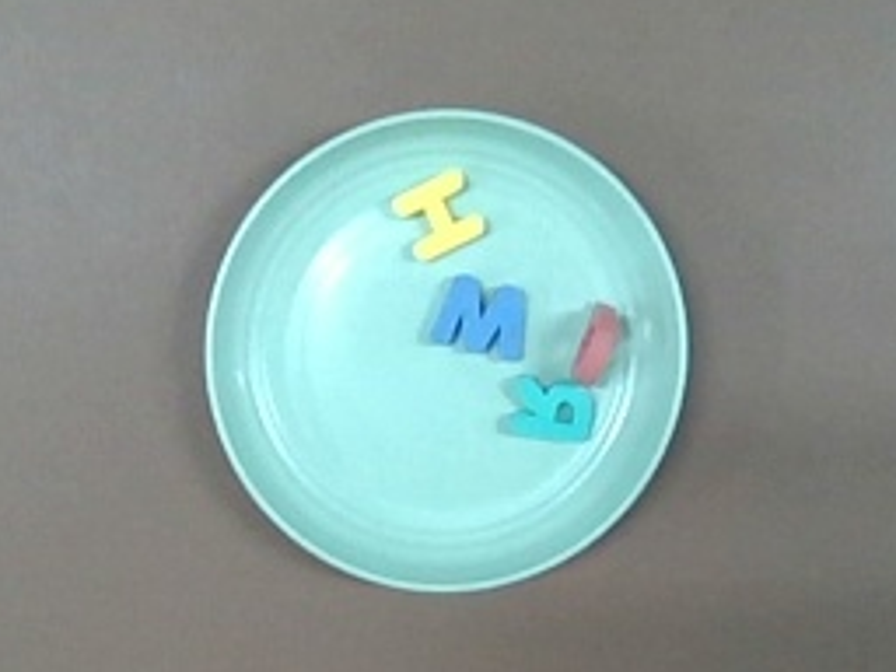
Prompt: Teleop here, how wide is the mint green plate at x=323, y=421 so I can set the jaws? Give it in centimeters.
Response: 20.2 cm

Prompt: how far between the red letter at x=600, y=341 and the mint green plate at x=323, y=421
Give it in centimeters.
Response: 12.3 cm

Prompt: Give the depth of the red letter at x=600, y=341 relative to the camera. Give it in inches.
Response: 22.7 in

